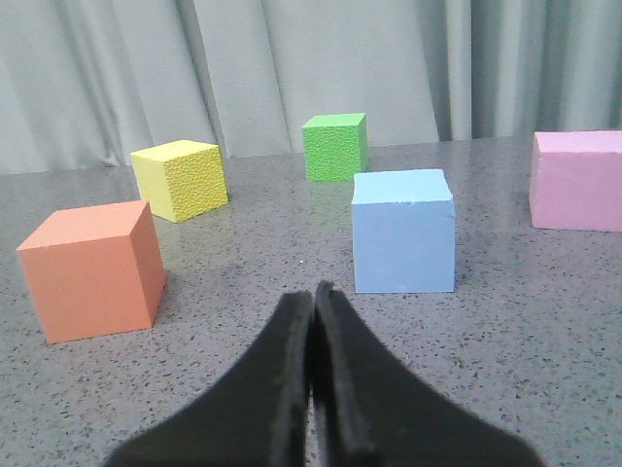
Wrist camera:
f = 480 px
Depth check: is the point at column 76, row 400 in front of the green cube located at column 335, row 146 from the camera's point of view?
Yep
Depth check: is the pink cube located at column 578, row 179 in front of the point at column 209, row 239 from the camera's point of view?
Yep
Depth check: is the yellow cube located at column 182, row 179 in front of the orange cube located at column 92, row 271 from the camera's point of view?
Nope
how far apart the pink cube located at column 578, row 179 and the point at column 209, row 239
Roughly 28.5 centimeters
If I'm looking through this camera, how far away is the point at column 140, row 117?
Roughly 65.3 centimeters
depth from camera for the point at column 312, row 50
Roughly 60.5 centimeters
